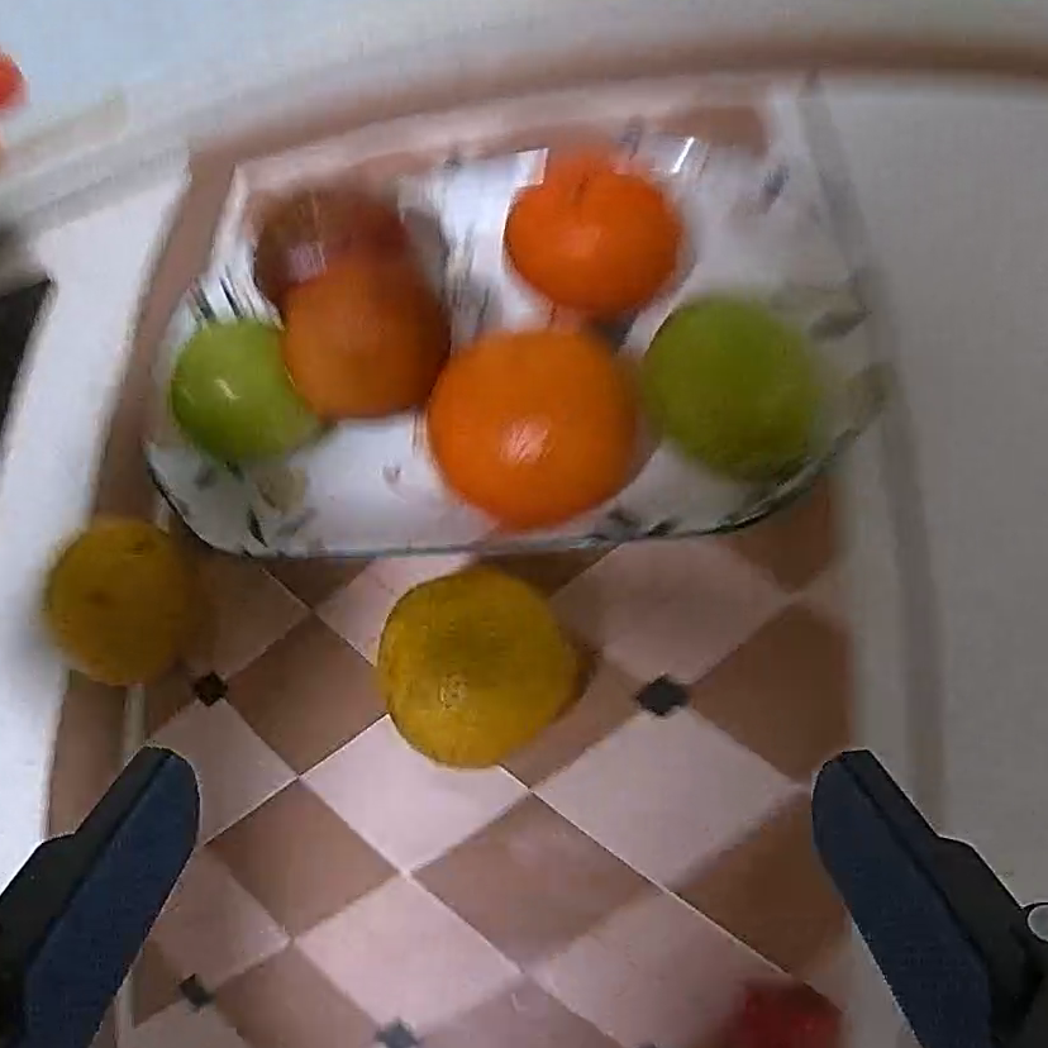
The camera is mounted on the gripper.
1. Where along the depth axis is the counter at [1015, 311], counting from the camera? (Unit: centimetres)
I'd estimate 23.9 centimetres.
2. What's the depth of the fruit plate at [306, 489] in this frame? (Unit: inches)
Roughly 11.1 inches.
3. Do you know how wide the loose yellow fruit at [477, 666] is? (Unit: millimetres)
That'd be about 55 millimetres.
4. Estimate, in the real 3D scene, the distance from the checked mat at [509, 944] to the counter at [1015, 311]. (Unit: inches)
Roughly 11.2 inches in a straight line.
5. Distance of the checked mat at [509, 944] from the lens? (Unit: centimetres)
I'd estimate 22.3 centimetres.
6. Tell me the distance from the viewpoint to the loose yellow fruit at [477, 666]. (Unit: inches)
The camera is 8.0 inches from the loose yellow fruit at [477, 666].
